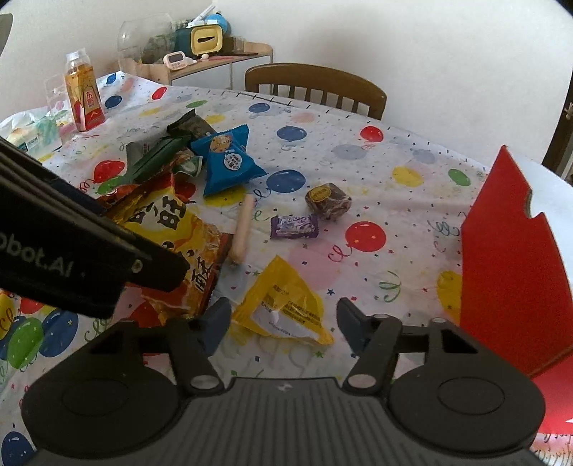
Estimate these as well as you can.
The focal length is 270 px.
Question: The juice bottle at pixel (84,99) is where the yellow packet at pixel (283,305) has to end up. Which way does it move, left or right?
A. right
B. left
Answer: B

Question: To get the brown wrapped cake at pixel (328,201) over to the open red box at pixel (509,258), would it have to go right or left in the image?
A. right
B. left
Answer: A

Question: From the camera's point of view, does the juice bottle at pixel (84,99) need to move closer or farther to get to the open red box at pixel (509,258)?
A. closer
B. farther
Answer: A

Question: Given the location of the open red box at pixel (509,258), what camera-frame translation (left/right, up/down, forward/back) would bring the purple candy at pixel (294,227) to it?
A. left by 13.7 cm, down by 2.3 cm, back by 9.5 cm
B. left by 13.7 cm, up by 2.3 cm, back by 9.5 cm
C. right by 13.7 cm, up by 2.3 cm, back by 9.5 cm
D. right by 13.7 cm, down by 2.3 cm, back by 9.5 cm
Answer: D

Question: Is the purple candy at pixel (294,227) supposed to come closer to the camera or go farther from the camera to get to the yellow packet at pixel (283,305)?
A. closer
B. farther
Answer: A

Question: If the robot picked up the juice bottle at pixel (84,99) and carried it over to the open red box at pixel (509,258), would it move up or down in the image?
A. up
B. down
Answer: B

